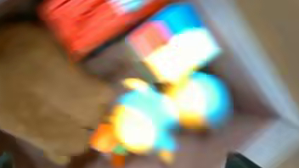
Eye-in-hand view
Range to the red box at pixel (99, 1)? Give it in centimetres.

18.4 centimetres

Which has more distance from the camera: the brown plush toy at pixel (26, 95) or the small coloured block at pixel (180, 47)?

The small coloured block

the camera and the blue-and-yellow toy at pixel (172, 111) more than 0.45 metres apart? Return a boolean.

False

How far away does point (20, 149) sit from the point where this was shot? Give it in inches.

9.3 inches

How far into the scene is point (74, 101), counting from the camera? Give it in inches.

7.2 inches

